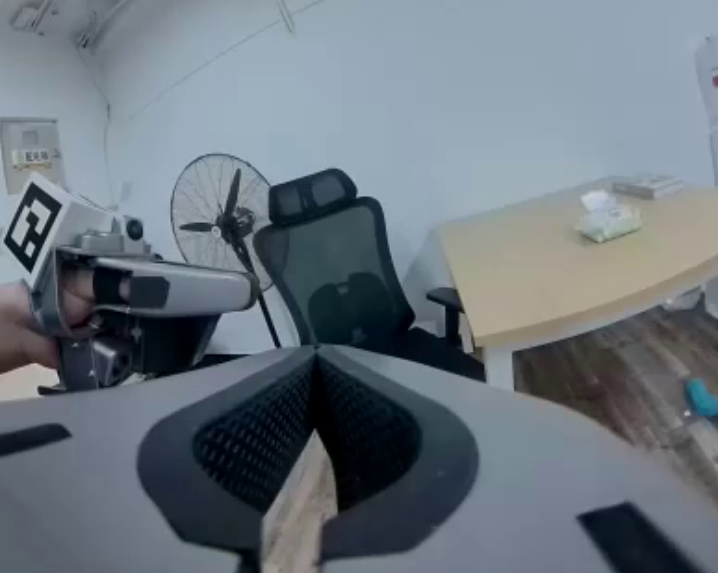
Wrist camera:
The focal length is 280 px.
Q1. what's the real distance the point at (481,152) to the point at (104,104)
Measure in meters. Roughly is fine. Digits only.
A1. 2.9

Q2. What's the range from the camera to the point at (357,67) (meters)? Roughly is fine. Digits only.
A2. 1.2

Q3. What depth does the camera see the point at (505,115) at (meters)? Roughly is fine. Digits only.
A3. 1.2

Q4. Which sits closer to the camera, the point at (151,208) or the point at (438,227), in this frame?
A4. point at (438,227)

Q5. what is distance between the point at (427,340) and the point at (505,115)
Measure in meters. Roughly is fine. Digits only.
A5. 1.1

Q6. How far away from the viewer does the point at (481,152) sit (meters)? Roughly is fine. Digits only.
A6. 1.3

Q7. Report the depth value at the point at (427,340). Measure in meters. Roughly is fine. Digits only.
A7. 1.1

Q8. From the camera's point of view, is the point at (104,104) more than 3 m away? Reply YES or NO.
A8. NO.

